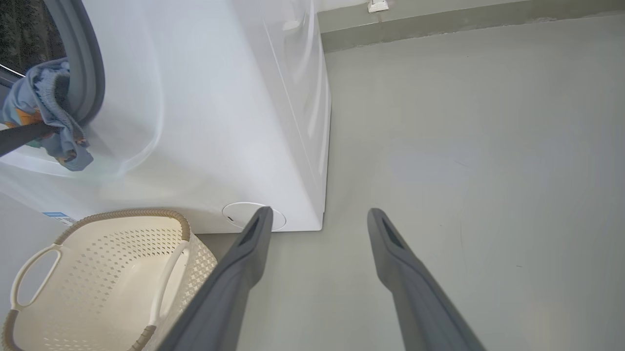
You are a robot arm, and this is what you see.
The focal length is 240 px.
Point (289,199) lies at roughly 34 cm from the camera.
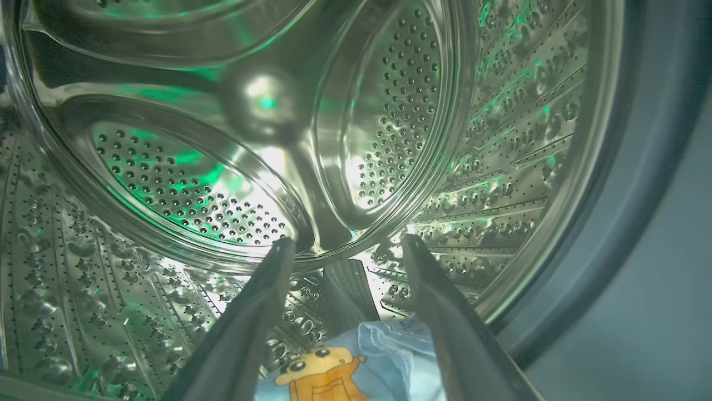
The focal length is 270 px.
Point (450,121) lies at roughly 34 cm from the camera.
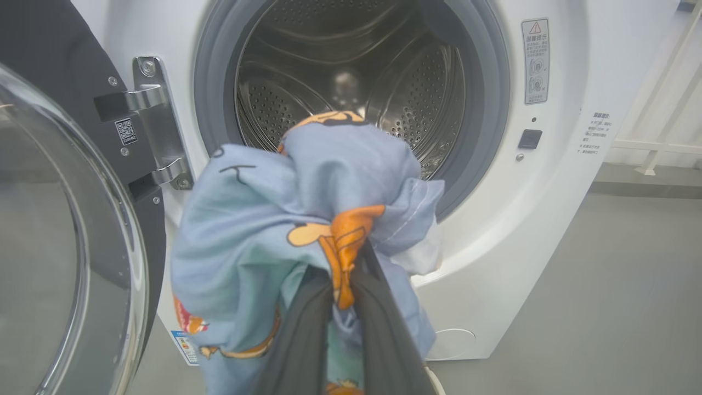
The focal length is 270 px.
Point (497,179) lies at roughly 32 cm from the camera.
